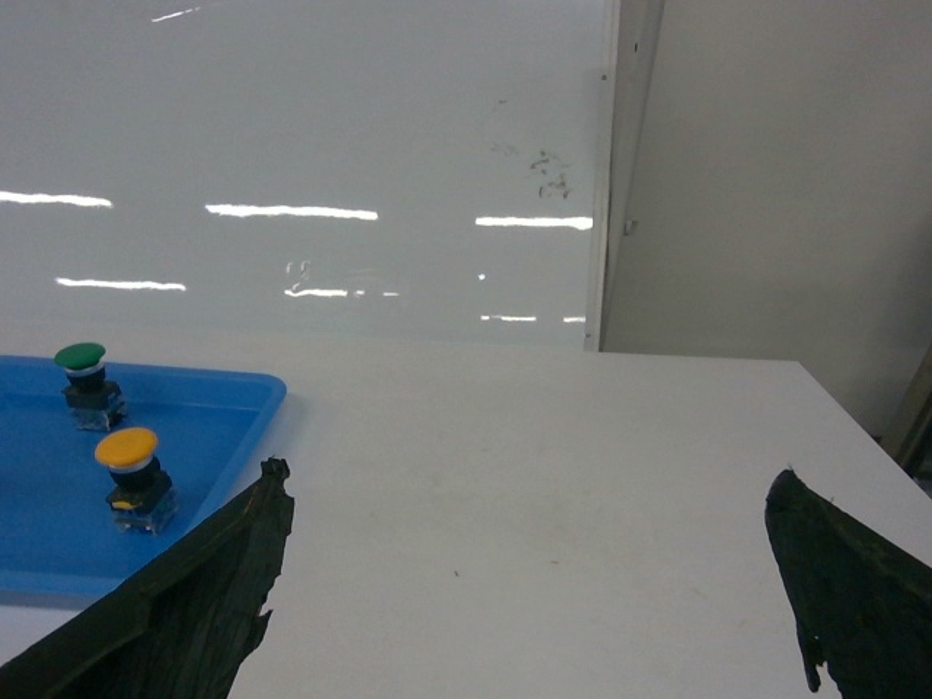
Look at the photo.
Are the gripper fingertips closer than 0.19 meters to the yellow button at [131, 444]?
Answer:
Nope.
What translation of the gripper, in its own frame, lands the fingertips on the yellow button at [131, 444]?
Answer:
0.249 meters left, 0.182 meters down and 0.243 meters forward.
